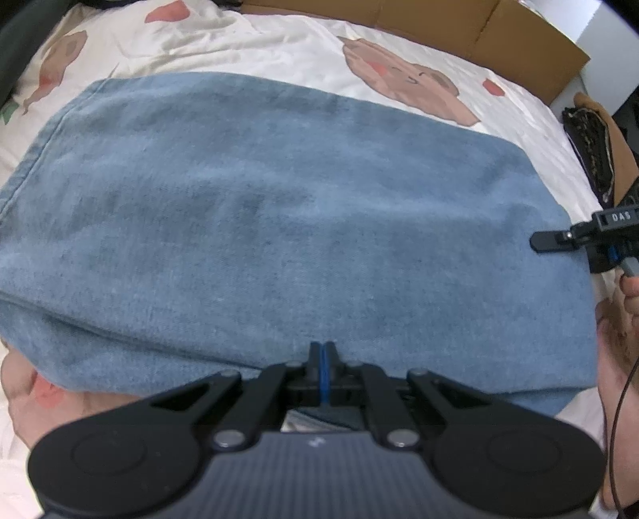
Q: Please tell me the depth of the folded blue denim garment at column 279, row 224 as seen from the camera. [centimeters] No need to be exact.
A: 17
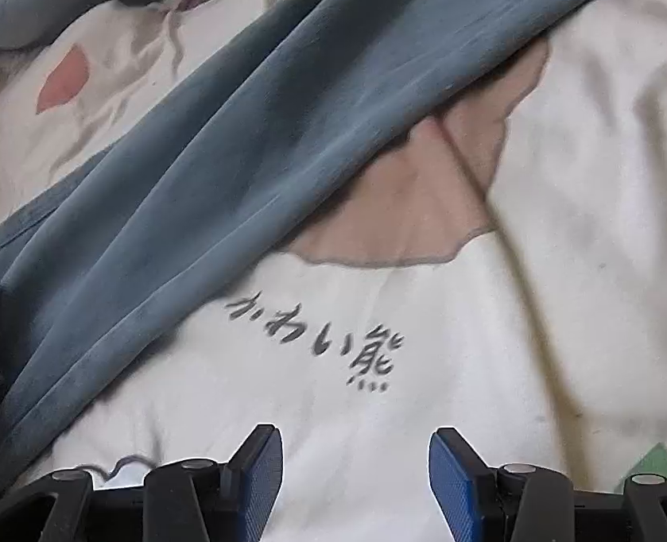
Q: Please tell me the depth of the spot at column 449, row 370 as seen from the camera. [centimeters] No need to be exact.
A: 20
